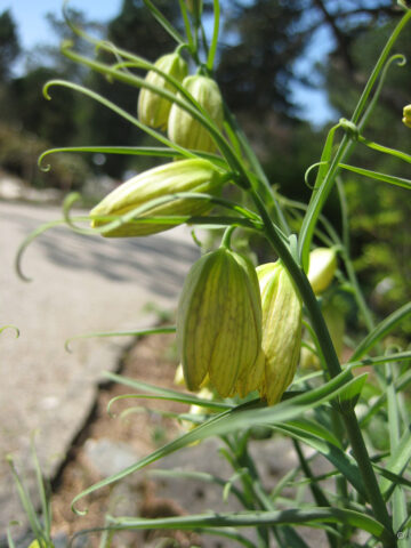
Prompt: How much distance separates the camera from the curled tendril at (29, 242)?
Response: About 0.158 m.

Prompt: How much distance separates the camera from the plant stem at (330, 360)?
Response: About 0.192 m.

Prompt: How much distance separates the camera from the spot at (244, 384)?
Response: About 0.194 m.

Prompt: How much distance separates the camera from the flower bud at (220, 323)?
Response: About 0.190 m.

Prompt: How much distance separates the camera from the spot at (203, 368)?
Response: About 0.192 m.

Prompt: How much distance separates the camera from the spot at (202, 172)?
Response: About 0.183 m.

